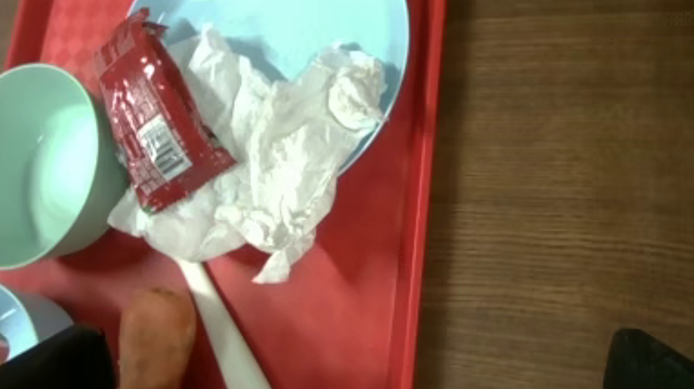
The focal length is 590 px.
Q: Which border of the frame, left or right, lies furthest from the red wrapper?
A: Right
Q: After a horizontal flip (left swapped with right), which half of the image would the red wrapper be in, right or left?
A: Right
